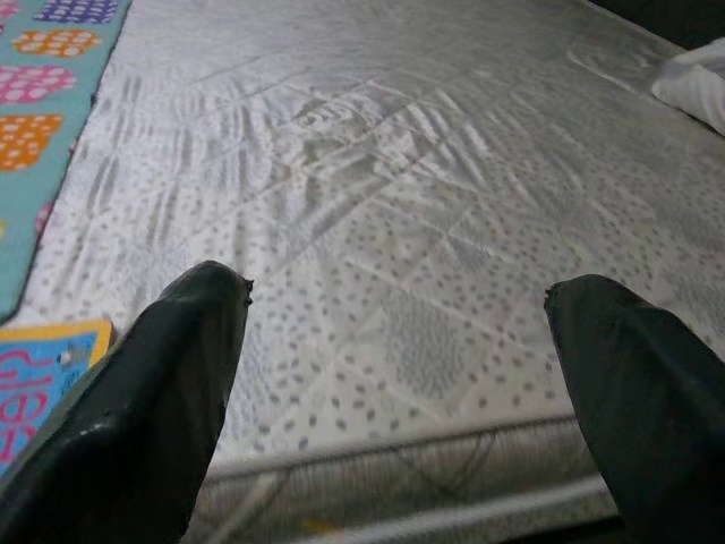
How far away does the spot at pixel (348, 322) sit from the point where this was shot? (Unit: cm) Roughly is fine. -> 37 centimetres
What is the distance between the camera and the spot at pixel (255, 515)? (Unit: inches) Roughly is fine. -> 11 inches
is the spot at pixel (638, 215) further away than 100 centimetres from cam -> no
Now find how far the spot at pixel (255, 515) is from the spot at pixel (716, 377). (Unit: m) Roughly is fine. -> 0.29 metres
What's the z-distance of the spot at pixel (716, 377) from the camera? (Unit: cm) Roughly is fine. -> 6 centimetres
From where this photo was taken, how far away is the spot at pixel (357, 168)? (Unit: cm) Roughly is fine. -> 55 centimetres
